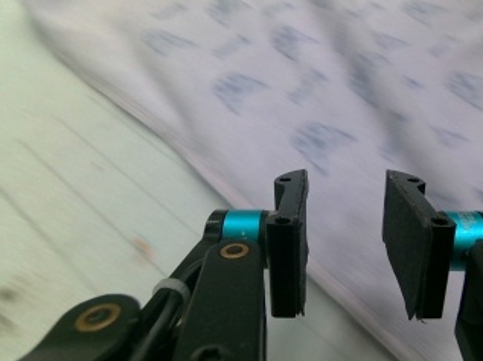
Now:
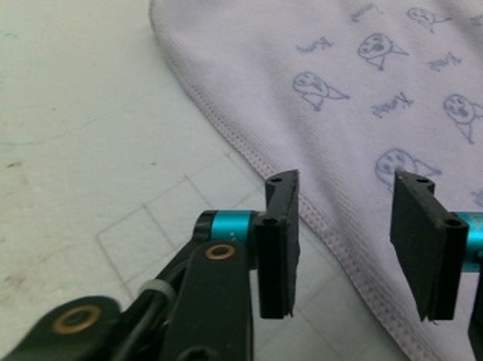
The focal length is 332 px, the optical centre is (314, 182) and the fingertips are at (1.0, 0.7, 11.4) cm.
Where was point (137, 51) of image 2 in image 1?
[15, 33]
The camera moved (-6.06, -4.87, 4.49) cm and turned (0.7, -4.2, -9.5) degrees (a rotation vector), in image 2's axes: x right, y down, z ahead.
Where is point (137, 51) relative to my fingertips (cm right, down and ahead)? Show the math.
Same point in image 1: (15, 33)
Lens distortion: small
Corrected for the turn = (15, 33) rotated by (-0.7, 4.2, 9.5) degrees = (84, 4)
Shift in x = 84 - 137 = -53 px
Pixels from centre = 84 - 314 = -230 px
Depth = (focal length * move right - pixels from centre * move ahead) / shift = (332 * (-6.06) - (-230) * 4.49) / (-53) = (-2011.92 - (-1032.7)) / (-53) = -979.22 / (-53) = 18.5 cm
Right of the camera = (x - centre x) * depth / focal length = (137 - 314) * 18.5 / 332 = -9.9 cm
Down from the camera = (y - centre y) * depth / focal length = (51 - 182) * 18.5 / 332 = -7.3 cm
From the fingertips = (right, down, depth) - fingertips = (-9.9, -7.3, 18.5) - (1.0, 0.7, 11.4) = (-10.9, -8.0, 7.1) cm
If I closed now, would that point be between the fingertips? no
